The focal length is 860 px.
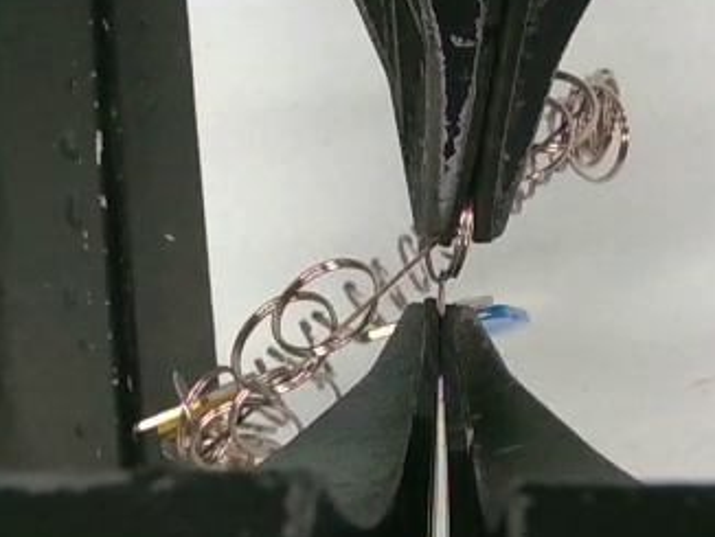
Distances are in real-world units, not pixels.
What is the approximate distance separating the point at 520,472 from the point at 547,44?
6.5 centimetres

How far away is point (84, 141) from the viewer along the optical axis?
0.391m

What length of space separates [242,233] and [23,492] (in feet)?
1.192

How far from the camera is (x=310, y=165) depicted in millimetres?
401

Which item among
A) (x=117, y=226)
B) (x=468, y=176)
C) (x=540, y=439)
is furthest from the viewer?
(x=117, y=226)

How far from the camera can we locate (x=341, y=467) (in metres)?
0.081

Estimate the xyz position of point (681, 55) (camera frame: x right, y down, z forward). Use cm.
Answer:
(16.4, -10.8, 41.7)

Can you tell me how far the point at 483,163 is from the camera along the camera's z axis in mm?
134

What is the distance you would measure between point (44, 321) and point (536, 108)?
0.998 feet

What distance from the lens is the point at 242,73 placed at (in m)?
0.403

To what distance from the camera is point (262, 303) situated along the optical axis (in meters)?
0.393

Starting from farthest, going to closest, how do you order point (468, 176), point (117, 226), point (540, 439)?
point (117, 226) > point (468, 176) > point (540, 439)

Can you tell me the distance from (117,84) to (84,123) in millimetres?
25

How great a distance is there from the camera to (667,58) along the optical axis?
416 millimetres

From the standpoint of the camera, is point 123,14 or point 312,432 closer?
point 312,432

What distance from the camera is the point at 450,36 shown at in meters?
0.117

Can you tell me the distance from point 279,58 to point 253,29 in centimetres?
1.8

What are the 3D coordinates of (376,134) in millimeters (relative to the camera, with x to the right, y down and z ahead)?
(9, -63, 403)

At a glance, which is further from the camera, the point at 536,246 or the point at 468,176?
the point at 536,246

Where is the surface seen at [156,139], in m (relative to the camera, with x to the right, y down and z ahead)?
(-0.091, -0.059, 0.400)

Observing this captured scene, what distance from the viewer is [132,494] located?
0.036 meters

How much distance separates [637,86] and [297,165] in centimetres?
17.3
